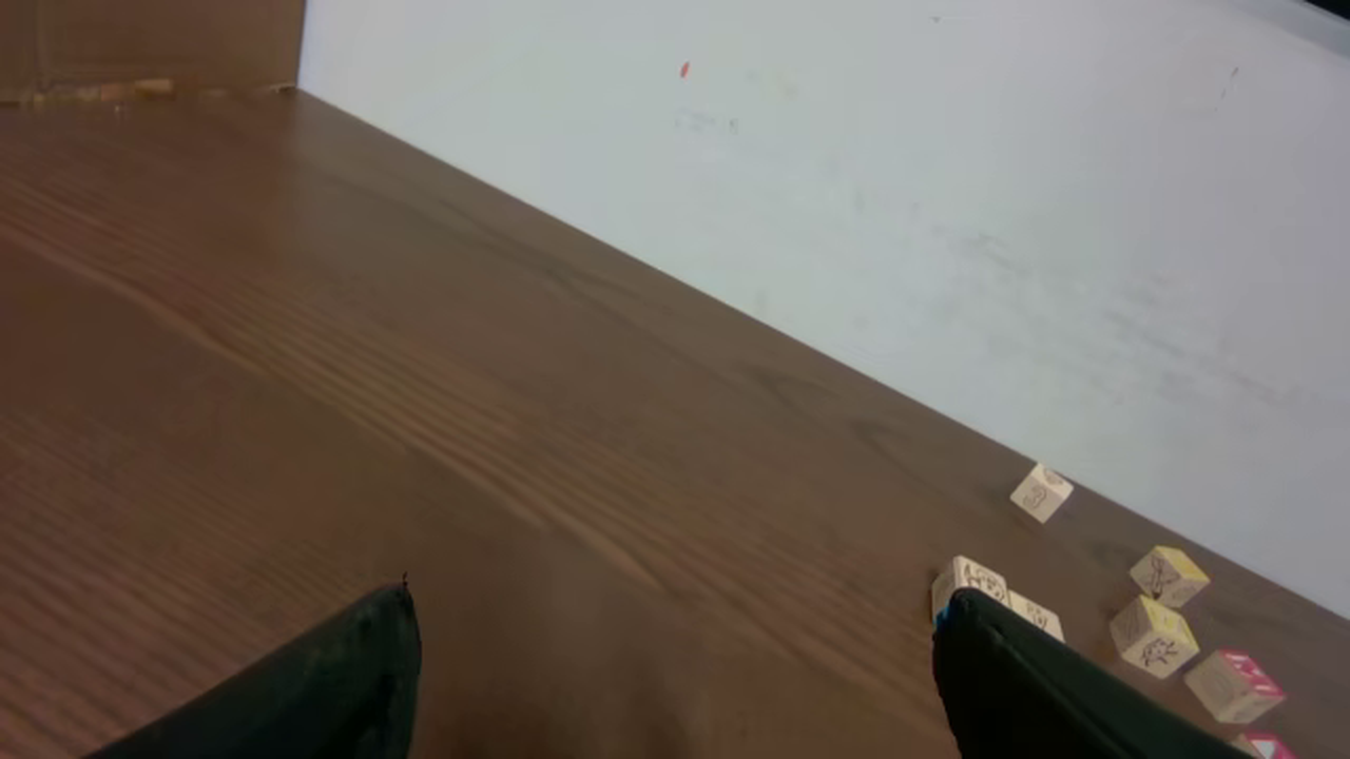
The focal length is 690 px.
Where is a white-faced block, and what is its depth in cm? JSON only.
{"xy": [1150, 631], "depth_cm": 40.9}
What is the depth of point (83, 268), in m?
0.355
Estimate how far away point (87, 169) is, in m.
0.426
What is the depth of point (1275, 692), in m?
0.397
